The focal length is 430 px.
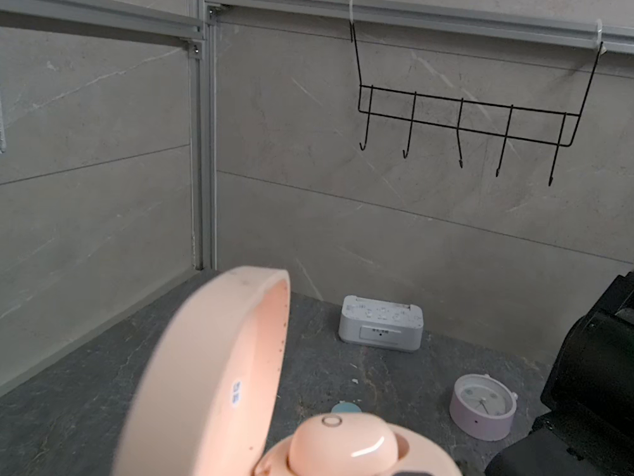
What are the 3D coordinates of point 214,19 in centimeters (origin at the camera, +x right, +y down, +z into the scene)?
(-17.7, -36.5, 80.5)

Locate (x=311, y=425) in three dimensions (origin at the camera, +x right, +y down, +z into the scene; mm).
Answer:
(-1, 35, 84)

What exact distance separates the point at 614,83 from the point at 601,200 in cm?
16.6

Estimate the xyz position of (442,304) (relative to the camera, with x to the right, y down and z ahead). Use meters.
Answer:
(0.246, 0.120, 0.794)

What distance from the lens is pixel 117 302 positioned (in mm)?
756

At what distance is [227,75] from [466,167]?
0.470m

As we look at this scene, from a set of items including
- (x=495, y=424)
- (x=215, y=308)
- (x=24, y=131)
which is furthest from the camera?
(x=24, y=131)

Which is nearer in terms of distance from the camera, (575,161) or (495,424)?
(495,424)

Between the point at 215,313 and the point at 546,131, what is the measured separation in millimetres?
712

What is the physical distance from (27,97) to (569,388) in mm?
639

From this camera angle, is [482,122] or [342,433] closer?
[342,433]

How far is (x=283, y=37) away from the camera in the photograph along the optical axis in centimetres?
77.2

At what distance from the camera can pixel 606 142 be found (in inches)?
24.41

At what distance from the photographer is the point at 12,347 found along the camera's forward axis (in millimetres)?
597

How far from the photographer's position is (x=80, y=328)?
0.691 meters

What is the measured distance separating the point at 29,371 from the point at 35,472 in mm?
191

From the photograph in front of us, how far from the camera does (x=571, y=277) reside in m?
0.690

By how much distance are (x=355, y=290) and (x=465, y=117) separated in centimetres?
37.2

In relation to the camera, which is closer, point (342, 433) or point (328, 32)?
point (342, 433)

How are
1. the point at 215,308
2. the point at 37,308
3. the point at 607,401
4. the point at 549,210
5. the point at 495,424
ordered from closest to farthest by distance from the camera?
1. the point at 215,308
2. the point at 607,401
3. the point at 495,424
4. the point at 37,308
5. the point at 549,210

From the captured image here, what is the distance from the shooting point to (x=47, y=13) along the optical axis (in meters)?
0.539

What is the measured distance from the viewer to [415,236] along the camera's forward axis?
2.551ft

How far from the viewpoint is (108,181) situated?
2.283ft
